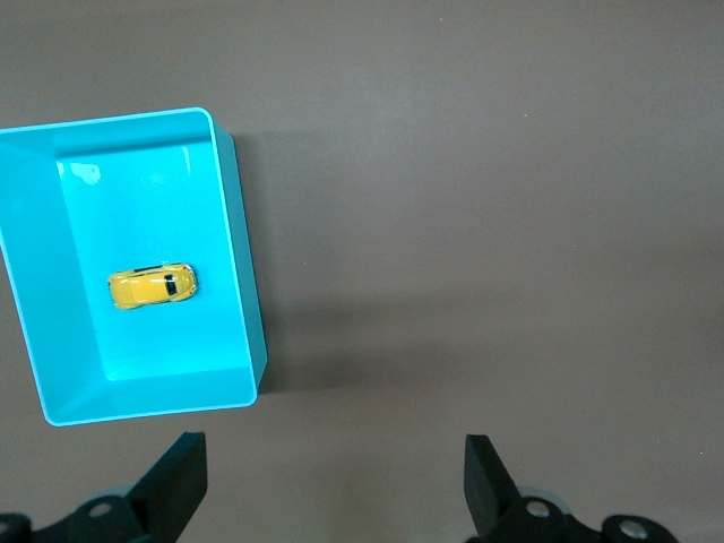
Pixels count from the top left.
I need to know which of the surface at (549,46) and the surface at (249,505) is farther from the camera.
My answer is the surface at (249,505).
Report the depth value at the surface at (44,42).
That's 514 mm.
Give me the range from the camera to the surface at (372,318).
The camera is 576 mm from the surface at (372,318).
